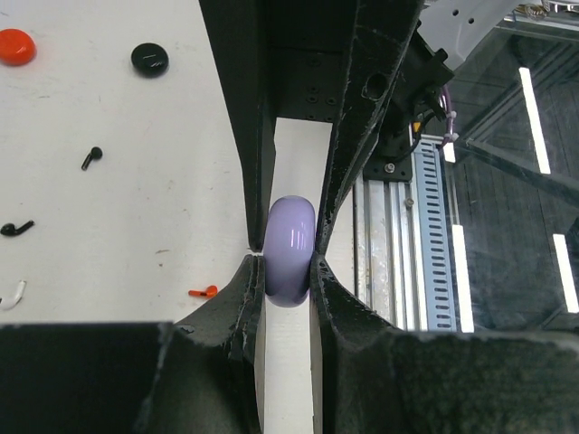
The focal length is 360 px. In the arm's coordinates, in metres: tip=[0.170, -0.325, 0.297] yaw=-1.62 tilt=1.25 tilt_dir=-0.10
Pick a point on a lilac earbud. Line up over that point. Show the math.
Lilac earbud: pixel (290, 232)
Spot straight below the gripper: (290, 263)
Offset right in the picture: about -0.001 m
Offset up in the picture: about 0.009 m
Picture right, in the arm's axes = (cos(yaw), sin(yaw)) = (cos(-1.62), sin(-1.62)) = (-0.049, -0.999)
Picture up, in the arm's axes = (-sin(yaw), cos(yaw)) = (0.999, -0.049)
Move = offset right * picture right + offset up * picture up = -0.001 * (-0.049, -0.999) + 0.009 * (0.999, -0.049) = (0.009, 0.001) m
New position = tip + move = (0.170, -0.325) + (0.009, 0.001) = (0.179, -0.324) m
Distance to move = sqrt(0.009^2 + 0.001^2) = 0.009 m
Lined up before the move (within 0.02 m)? 0.009 < 0.02, so yes
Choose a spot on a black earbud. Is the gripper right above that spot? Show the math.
Black earbud: pixel (9, 230)
Spot straight below the gripper: (290, 263)
Offset right in the picture: about -0.287 m
Offset up in the picture: about 0.092 m
Picture right, in the arm's axes = (cos(yaw), sin(yaw)) = (cos(-1.62), sin(-1.62)) = (-0.049, -0.999)
Picture up, in the arm's axes = (-sin(yaw), cos(yaw)) = (0.999, -0.049)
Move = offset right * picture right + offset up * picture up = -0.287 * (-0.049, -0.999) + 0.092 * (0.999, -0.049) = (0.106, 0.282) m
New position = tip + move = (0.170, -0.325) + (0.106, 0.282) = (0.276, -0.043) m
Distance to move = sqrt(0.106^2 + 0.282^2) = 0.301 m
Lined up (within 0.02 m)? 0.301 >= 0.02, so no
